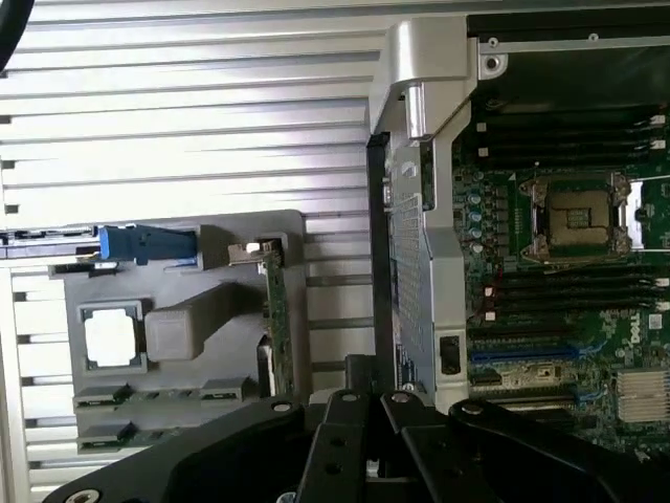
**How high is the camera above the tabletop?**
37.8 cm.

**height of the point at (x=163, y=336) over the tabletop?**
14.8 cm.

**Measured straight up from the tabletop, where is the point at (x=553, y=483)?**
29.5 cm.

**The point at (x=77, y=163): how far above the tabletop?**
0.0 cm.

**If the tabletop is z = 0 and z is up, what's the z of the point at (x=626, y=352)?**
2.0 cm.

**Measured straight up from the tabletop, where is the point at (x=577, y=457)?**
29.6 cm.

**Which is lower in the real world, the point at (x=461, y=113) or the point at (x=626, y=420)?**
The point at (x=626, y=420).

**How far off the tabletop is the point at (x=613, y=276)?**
2.4 cm.

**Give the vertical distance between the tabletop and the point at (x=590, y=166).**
2.2 cm.

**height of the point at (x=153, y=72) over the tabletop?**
0.0 cm.

